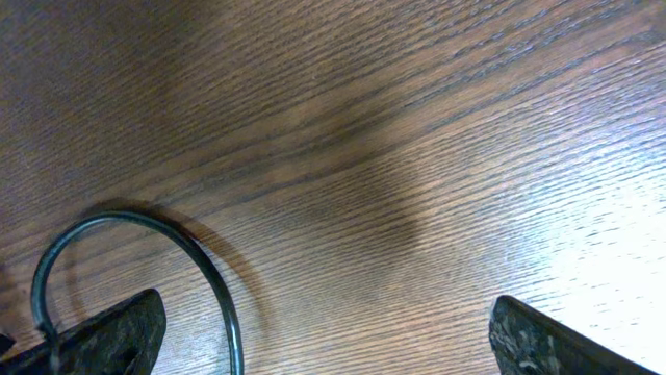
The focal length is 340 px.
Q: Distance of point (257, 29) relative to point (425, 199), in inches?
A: About 3.6 in apart.
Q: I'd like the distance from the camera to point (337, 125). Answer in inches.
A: It's about 5.0 in away.
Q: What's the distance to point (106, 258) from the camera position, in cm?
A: 16.7 cm.
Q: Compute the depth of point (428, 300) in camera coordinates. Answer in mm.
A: Estimated at 135 mm.
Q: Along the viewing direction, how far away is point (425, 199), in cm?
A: Somewhere near 12.7 cm.
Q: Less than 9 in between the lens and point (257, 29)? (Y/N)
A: Y
